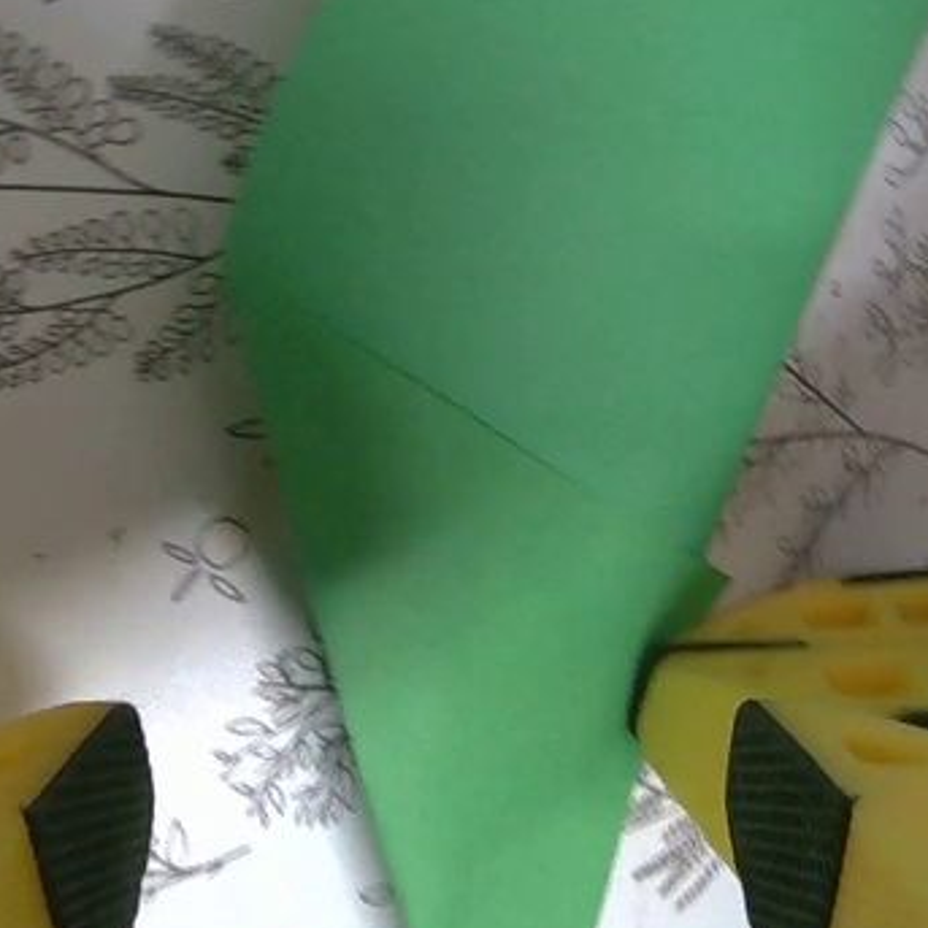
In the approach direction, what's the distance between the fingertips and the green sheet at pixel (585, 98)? 0.056 metres
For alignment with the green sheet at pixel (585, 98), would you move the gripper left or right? right
